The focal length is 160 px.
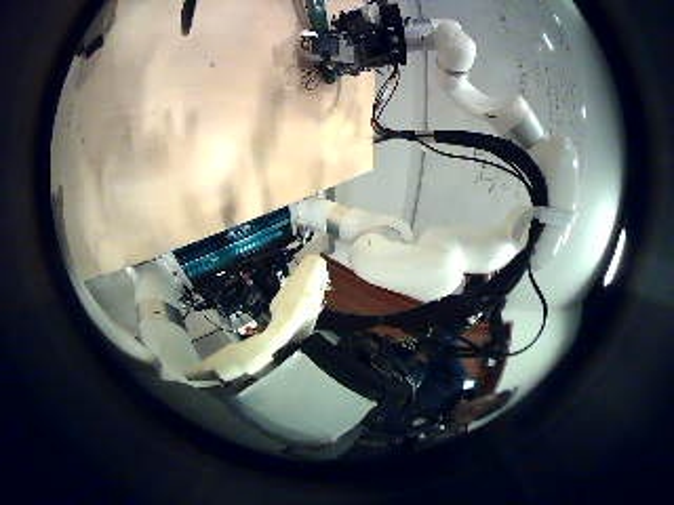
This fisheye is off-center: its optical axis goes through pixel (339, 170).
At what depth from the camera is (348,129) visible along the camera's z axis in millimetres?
531

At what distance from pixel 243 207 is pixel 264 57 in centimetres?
31.0

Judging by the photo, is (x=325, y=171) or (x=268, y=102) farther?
(x=325, y=171)

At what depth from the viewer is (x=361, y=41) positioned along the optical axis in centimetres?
27.5

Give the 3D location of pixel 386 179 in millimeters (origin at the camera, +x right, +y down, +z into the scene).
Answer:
(355, 71, 1177)

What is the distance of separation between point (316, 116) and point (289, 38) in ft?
0.683

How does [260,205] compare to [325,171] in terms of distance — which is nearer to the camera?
[260,205]

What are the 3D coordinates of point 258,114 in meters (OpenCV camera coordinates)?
(-0.162, -0.111, 0.286)

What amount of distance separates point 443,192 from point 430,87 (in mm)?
676

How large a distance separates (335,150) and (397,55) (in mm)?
313

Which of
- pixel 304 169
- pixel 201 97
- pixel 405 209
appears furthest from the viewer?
pixel 405 209

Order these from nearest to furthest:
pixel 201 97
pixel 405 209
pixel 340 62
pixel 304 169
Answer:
pixel 201 97 → pixel 340 62 → pixel 304 169 → pixel 405 209

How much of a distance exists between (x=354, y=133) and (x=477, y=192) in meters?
0.849

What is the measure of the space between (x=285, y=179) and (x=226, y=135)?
6.52 inches

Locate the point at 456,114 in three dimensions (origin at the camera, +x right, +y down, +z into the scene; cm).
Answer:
(69.3, -33.3, 78.3)

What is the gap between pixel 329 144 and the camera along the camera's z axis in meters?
0.469

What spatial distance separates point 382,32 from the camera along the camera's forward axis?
0.827ft

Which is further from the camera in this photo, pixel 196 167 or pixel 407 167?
pixel 407 167

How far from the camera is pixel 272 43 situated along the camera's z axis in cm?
26.5

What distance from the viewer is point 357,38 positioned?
0.272 metres

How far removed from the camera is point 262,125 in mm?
297

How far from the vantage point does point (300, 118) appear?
0.369m

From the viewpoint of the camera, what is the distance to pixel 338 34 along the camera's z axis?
0.270 meters
